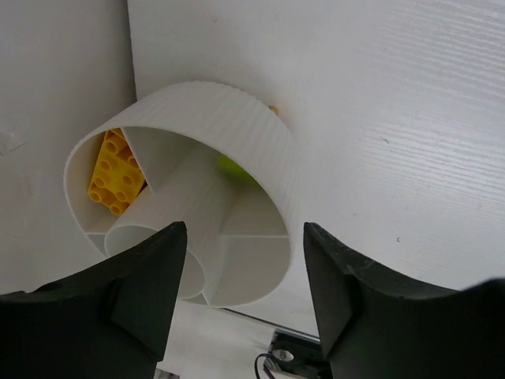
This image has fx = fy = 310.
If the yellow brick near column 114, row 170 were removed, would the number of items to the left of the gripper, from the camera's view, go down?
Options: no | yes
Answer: yes
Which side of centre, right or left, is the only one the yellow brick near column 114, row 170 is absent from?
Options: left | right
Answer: right
